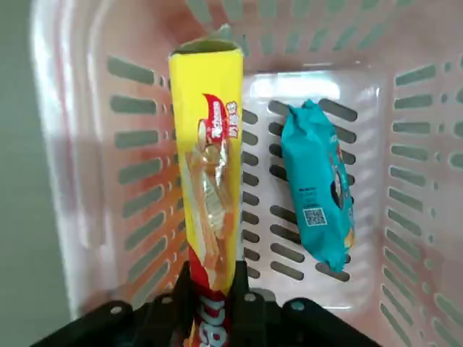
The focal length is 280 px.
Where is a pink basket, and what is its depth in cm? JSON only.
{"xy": [65, 181], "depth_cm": 10.4}
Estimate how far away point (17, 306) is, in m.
0.305
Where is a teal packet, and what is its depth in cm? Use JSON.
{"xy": [320, 192], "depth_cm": 19.8}
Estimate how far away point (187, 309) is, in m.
0.122
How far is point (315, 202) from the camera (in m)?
0.201
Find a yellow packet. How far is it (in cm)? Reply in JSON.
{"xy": [208, 188], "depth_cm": 12.3}
